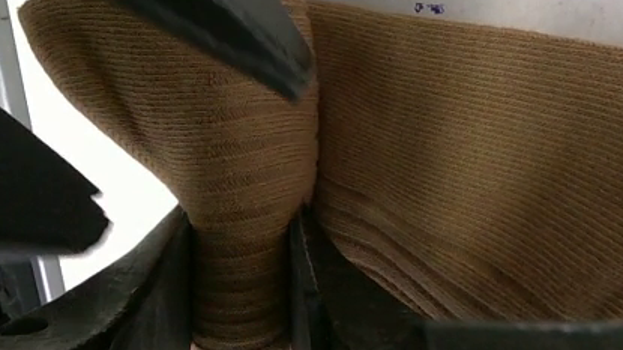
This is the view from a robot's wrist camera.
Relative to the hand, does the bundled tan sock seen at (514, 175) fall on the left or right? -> I'd say right.
